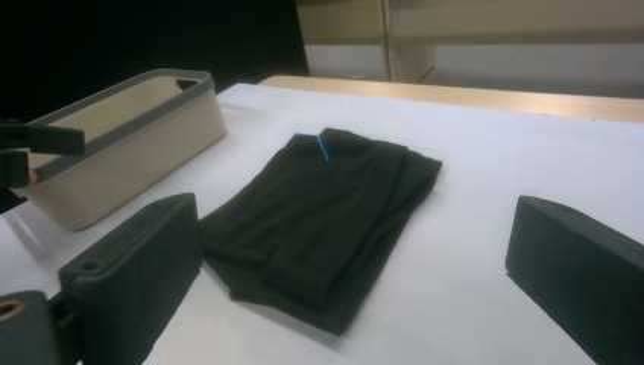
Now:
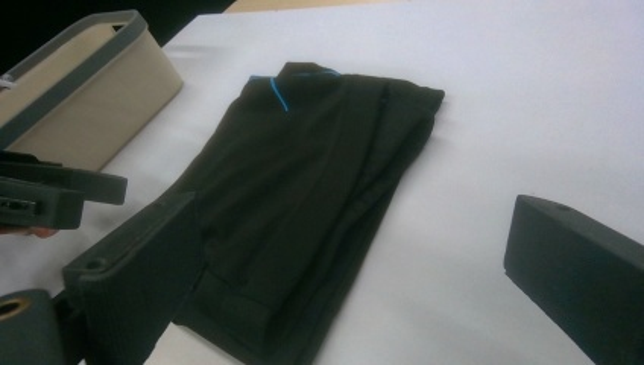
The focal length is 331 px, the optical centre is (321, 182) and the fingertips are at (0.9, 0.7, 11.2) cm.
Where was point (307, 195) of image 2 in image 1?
[349, 213]
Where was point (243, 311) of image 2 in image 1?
[311, 275]
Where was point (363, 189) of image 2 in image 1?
[387, 215]
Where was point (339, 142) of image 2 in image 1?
[371, 183]
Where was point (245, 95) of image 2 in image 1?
[291, 145]
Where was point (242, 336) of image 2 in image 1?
[307, 295]
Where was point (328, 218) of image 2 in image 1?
[365, 228]
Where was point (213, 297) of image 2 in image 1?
[284, 269]
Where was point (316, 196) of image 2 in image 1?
[356, 214]
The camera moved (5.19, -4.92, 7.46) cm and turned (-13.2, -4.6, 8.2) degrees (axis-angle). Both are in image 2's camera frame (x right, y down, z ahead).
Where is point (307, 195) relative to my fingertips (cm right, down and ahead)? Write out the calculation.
In image 1: (349, 213)
Lens distortion: small
Corrected for the turn = (349, 213) rotated by (13.2, 4.6, -8.2) degrees = (375, 130)
Parallax in x = 375 - 307 = 68 px
Pixels from centre = 375 - 321 = 54 px
Depth = (focal length * move right - pixels from centre * move ahead) / parallax = (331 * 5.19 - 54 * 7.46) / 68 = (1717.89 - 402.84) / 68 = 1315.05 / 68 = 19.3 cm
Right of the camera = (x - centre x) * depth / focal length = (307 - 321) * 19.3 / 331 = -0.8 cm
Down from the camera = (y - centre y) * depth / focal length = (195 - 182) * 19.3 / 331 = 0.8 cm
Offset = (right, down, depth) - fingertips = (-0.8, 0.8, 19.3) - (0.9, 0.7, 11.2) = (-1.7, 0.1, 8.1) cm
Between the fingers? no
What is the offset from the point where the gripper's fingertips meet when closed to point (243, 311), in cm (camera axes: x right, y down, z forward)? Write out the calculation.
In image 1: (311, 275)
Lens distortion: small
Corrected for the turn = (311, 275) rotated by (13.2, 4.6, -8.2) degrees = (345, 195)
Parallax in y = 195 - 311 = -116 px
Pixels from centre = 195 - 182 = 13 px
Depth = (focal length * move down - pixels from centre * move ahead) / parallax = (331 * (-4.92) - 13 * 7.46) / (-116) = (-1628.52 - 96.98) / (-116) = -1725.5 / (-116) = 14.9 cm
Right of the camera = (x - centre x) * depth / focal length = (243 - 321) * 14.9 / 331 = -3.5 cm
Down from the camera = (y - centre y) * depth / focal length = (311 - 182) * 14.9 / 331 = 5.8 cm
Offset = (right, down, depth) - fingertips = (-3.5, 5.8, 14.9) - (0.9, 0.7, 11.2) = (-4.4, 5.1, 3.7) cm
Between the fingers? no
